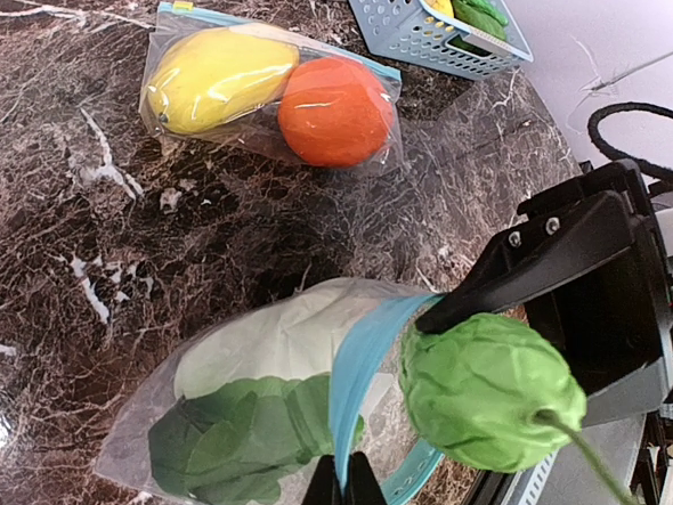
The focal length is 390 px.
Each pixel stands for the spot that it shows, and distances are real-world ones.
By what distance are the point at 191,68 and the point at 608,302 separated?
0.730 feet

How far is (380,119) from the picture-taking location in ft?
0.734

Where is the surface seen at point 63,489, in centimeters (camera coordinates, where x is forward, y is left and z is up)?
(14.1, 14.1, -12.2)

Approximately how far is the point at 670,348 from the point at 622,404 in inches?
1.19

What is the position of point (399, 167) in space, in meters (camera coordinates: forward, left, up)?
(0.326, -0.054, 0.073)

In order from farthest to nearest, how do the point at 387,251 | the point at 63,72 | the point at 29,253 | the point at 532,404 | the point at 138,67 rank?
the point at 387,251, the point at 138,67, the point at 63,72, the point at 29,253, the point at 532,404

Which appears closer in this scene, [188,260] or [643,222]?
[643,222]

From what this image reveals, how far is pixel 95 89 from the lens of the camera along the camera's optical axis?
0.653ft

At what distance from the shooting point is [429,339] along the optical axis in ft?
0.322

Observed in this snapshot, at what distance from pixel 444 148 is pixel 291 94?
20.0cm

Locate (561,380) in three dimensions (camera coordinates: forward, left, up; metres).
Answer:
(0.072, -0.049, -0.027)

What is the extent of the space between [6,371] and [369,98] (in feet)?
0.826

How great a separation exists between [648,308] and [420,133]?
0.282 m

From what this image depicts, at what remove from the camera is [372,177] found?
0.306 meters

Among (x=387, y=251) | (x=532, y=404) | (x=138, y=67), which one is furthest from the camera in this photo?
(x=387, y=251)

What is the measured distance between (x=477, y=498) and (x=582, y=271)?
289 mm

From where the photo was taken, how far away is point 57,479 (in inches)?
5.56

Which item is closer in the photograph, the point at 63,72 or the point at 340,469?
the point at 340,469

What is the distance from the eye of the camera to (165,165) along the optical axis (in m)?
0.217

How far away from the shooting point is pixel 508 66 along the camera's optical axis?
40.8cm

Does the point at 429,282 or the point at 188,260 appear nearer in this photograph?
the point at 188,260

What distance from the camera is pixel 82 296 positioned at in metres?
0.175

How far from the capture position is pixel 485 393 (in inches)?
2.98
